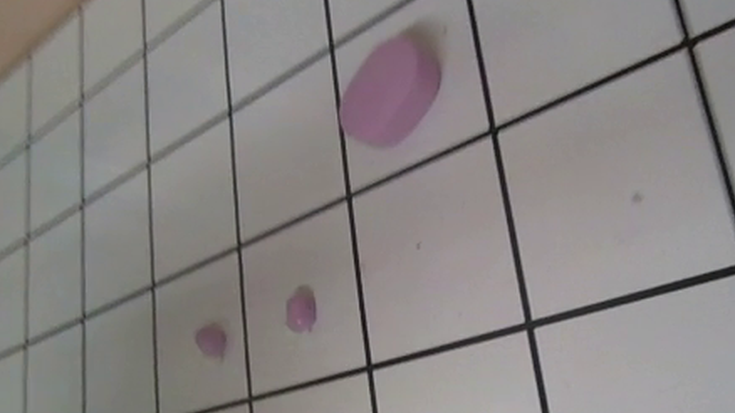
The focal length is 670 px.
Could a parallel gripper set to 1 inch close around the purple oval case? nope
